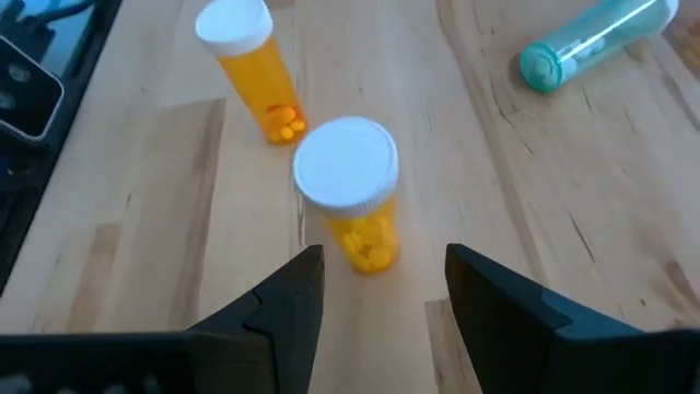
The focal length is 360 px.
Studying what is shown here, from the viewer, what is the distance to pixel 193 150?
6.89 inches

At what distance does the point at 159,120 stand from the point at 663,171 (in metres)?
0.23

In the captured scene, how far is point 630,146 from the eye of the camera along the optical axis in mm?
140

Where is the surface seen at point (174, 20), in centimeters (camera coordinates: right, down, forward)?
(-12.2, -11.9, 23.4)

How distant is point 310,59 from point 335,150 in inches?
4.94

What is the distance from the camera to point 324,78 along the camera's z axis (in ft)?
0.61

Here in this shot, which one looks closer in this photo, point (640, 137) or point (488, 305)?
point (488, 305)

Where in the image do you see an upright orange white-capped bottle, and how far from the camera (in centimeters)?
[350,192], 8.2 centimeters

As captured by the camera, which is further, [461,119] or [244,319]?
[461,119]

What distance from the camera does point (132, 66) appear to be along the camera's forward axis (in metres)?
0.22

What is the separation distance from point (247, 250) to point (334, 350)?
0.05 m

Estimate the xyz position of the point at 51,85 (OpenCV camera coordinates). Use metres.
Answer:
(-0.167, -0.061, 0.192)

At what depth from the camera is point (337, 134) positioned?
9.0cm

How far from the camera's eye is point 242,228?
15.0 cm

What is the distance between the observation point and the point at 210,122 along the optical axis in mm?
183

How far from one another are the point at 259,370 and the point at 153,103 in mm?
192

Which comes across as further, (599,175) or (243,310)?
(599,175)

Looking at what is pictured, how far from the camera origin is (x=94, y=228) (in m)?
0.16
